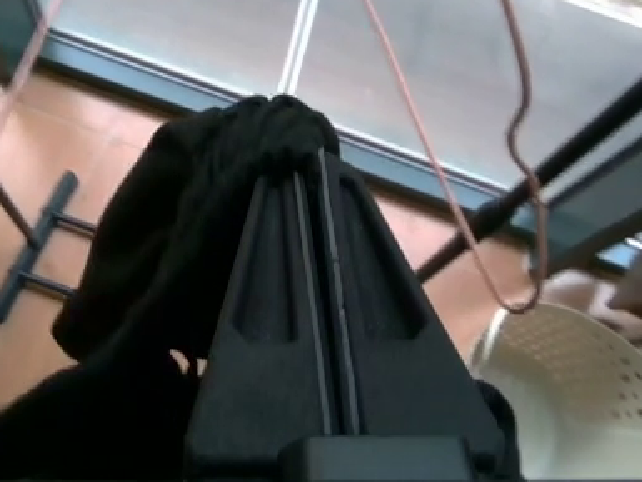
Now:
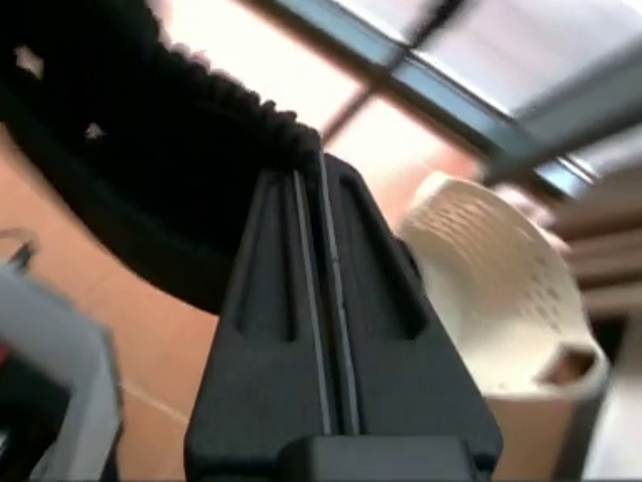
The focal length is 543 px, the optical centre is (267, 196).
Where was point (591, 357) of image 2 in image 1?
out of view
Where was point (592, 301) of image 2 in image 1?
out of view
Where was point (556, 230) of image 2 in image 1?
[626, 310]
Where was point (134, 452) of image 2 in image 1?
out of view
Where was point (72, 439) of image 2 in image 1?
out of view
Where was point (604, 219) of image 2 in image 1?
out of view
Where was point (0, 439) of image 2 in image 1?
out of view
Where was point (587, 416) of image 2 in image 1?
out of view
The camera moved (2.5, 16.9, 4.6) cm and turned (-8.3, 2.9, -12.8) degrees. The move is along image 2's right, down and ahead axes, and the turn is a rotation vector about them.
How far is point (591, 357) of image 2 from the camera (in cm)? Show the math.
Match in image 1: out of view, so can't triangulate
Depth by eye ≈ 91.7 cm
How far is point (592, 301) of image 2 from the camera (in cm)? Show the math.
Match in image 1: out of view, so can't triangulate
Depth by eye ≈ 113.7 cm
